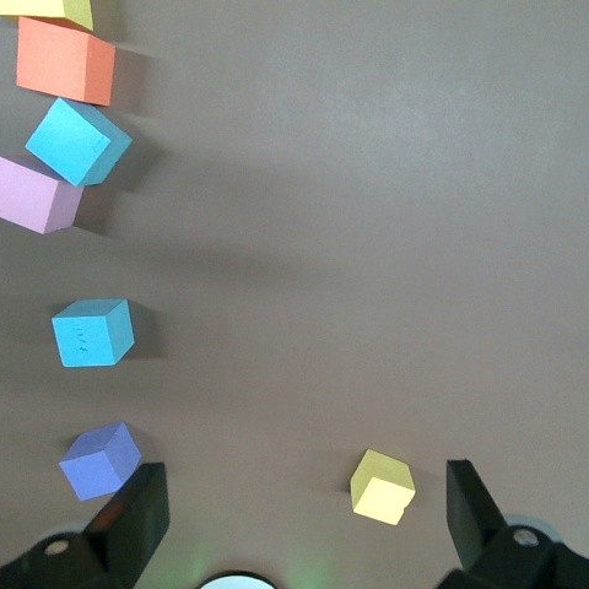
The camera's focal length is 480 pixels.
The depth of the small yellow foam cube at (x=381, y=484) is 595 millimetres.
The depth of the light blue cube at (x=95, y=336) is 518 millimetres.
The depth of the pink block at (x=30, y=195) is 468 millimetres.
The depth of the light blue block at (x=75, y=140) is 456 millimetres.
